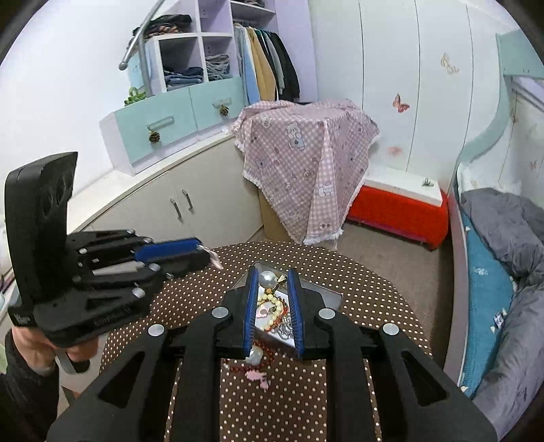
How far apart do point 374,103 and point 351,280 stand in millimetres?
1351

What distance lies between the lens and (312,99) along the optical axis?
1.31 meters

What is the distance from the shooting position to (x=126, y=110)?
0.58 metres

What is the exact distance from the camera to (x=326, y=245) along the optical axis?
1.12m

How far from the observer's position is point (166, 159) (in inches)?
31.88

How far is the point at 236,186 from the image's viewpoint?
3.670ft

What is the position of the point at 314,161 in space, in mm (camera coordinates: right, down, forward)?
(192, -266, 895)

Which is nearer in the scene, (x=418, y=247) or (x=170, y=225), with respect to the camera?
(x=170, y=225)

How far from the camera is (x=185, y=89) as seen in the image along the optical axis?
29.92 inches

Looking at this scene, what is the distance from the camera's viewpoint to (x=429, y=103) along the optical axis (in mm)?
910

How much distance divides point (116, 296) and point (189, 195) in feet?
2.79

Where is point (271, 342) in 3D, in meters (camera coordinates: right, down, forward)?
(0.001, 0.163, 0.250)

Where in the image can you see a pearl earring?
(268, 279)

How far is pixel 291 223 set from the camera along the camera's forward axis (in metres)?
1.16

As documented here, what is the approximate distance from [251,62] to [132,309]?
1.26m

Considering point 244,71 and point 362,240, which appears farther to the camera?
point 362,240

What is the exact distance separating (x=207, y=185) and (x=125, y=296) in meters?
0.91

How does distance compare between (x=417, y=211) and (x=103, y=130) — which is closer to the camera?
(x=103, y=130)
